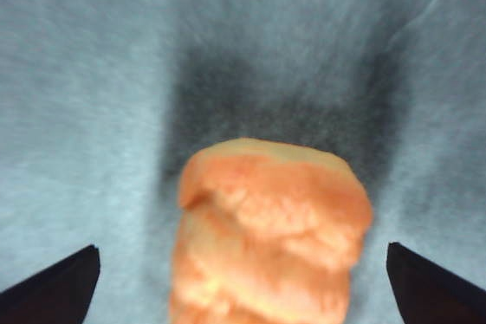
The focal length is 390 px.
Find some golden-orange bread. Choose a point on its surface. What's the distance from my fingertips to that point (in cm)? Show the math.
Where the fingertips would meet: at (245, 256), depth ~ 12.3 cm
Golden-orange bread: at (270, 259), depth ~ 10.6 cm
Ahead = object depth - fingertip depth = 10.6 - 12.3 = -1.7 cm
Right of the fingertips ~ 0.7 cm
Down from the fingertips ~ -0.3 cm
Total distance = sqrt(ahead**2 + right**2 + down**2) = sqrt((-1.7)**2 + 0.7**2 + (-0.3)**2) = 1.9 cm
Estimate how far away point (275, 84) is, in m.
0.13
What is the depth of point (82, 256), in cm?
11.3
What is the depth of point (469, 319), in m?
0.08
